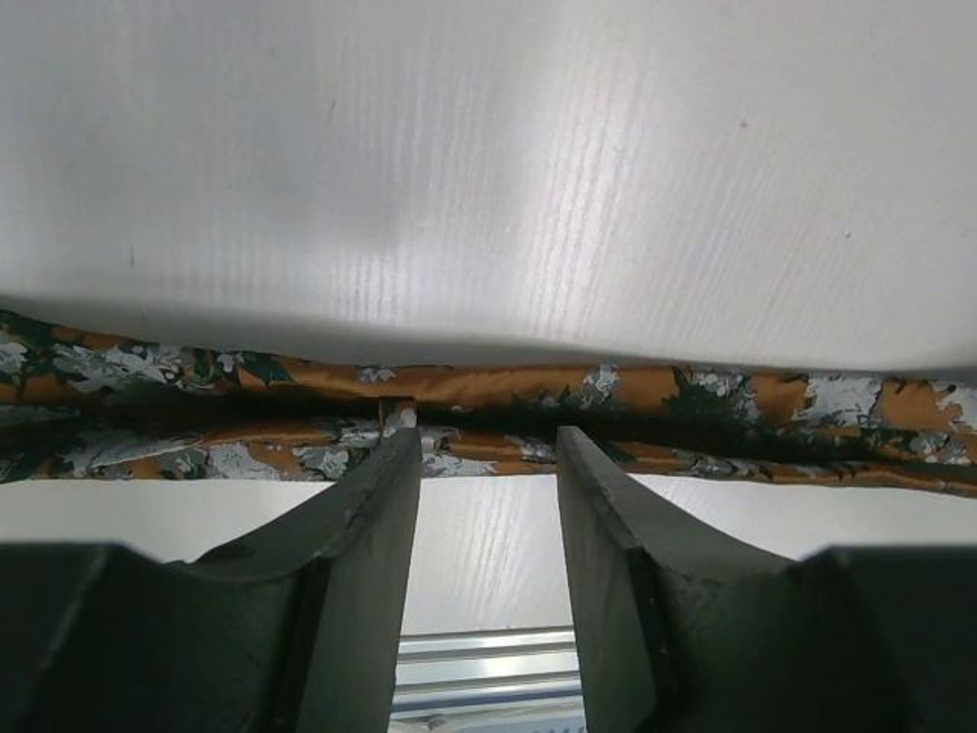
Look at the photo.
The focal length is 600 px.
Camera-to-fabric located at (96,405) range, in mm? Answer in JSON.
=> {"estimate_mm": 196}
do i go right to grab the fabric located at (96,405)? Answer in JSON.
=> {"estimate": false}
